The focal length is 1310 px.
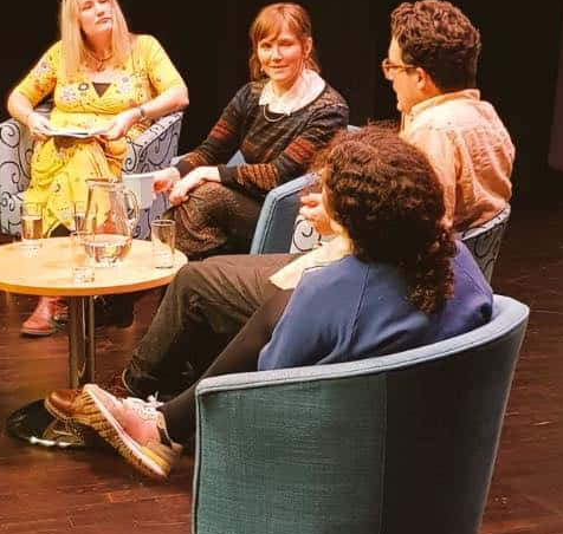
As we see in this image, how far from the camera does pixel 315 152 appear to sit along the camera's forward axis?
4.26 m

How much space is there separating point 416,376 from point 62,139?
3.00m

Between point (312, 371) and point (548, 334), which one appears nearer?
point (312, 371)

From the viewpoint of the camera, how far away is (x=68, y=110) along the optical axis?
5.07m

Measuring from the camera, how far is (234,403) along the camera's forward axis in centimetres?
233

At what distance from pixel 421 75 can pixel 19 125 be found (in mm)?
2371

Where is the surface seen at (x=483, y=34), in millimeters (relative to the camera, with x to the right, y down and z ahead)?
(1193, -1375, 7723)

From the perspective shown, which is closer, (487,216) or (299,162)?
(487,216)

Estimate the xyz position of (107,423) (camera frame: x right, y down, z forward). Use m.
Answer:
(-0.41, 0.37, 3.14)

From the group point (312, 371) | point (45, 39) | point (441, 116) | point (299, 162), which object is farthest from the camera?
point (45, 39)

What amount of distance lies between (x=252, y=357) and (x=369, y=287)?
0.75 meters

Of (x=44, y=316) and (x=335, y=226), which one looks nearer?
(x=335, y=226)

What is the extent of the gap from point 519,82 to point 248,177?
382 cm

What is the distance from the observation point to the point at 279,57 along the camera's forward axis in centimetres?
425

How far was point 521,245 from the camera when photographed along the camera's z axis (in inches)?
246

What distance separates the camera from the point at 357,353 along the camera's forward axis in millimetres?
2356

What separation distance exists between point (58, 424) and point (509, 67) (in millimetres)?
4720

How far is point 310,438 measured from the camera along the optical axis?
2288mm

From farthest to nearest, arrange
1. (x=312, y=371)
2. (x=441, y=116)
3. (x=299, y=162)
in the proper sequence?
1. (x=299, y=162)
2. (x=441, y=116)
3. (x=312, y=371)

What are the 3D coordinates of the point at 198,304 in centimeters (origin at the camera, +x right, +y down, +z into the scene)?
(-23, 10, 356)

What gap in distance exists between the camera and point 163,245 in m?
3.74

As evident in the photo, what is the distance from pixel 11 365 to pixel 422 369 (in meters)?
2.45

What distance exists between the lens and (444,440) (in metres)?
2.30
